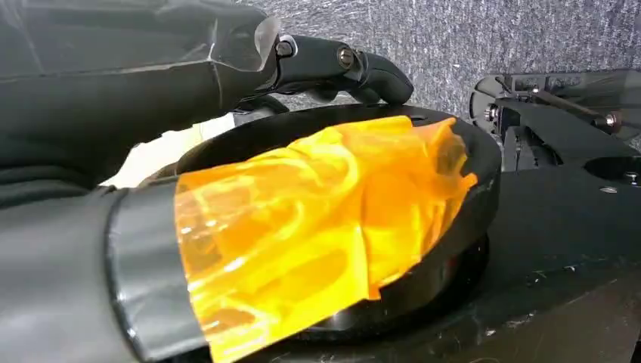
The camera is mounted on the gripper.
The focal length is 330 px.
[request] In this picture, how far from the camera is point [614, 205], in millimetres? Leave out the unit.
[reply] 121
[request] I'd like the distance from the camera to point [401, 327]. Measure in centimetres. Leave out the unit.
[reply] 7.6
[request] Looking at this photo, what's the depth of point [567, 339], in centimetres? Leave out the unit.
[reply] 9.0
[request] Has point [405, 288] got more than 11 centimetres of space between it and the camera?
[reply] no
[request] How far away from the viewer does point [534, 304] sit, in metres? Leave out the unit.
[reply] 0.082
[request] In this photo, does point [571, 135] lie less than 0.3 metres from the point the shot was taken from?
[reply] yes
